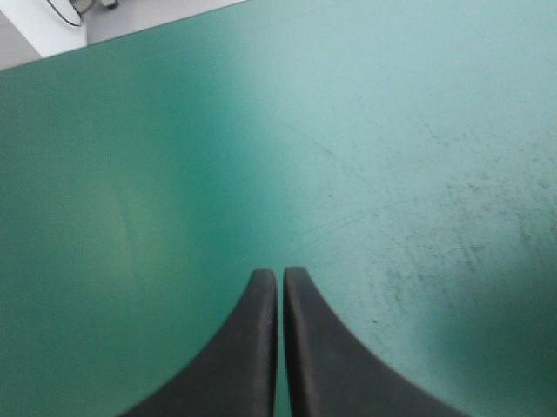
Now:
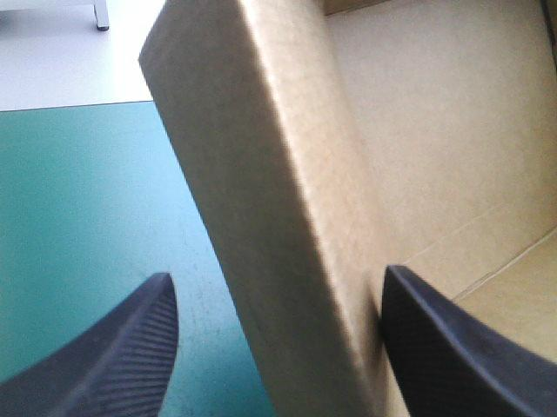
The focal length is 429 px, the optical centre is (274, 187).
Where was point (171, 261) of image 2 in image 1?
[357, 136]
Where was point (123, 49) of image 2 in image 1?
out of view
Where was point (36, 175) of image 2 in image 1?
[217, 71]
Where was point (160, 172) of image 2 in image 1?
[332, 51]
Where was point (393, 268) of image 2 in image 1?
on the gripper
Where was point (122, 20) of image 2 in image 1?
out of view
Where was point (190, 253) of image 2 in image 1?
[376, 127]
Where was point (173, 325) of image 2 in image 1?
on the gripper
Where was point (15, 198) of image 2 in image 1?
[204, 94]
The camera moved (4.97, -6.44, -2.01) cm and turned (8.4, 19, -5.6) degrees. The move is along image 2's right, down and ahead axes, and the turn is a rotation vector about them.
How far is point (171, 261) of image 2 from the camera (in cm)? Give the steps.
Same point in image 1: (357, 136)
Lens distortion: small
With the camera's turn undone = (357, 136) rotated by (-8.4, -19, 5.6) degrees = (215, 201)
Shift in y = 201 - 261 = -60 px
Pixels from centre = 201 - 187 = 14 px
Depth = (focal length × move down - pixels from centre × move ahead) / shift = (429 × (-6.44) - 14 × (-2.01)) / (-60) = (-2762.76 - (-28.14)) / (-60) = -2734.62 / (-60) = 45.6 cm
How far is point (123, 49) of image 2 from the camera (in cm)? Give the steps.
Same point in image 1: out of view, so can't triangulate
Depth ≈ 165.5 cm
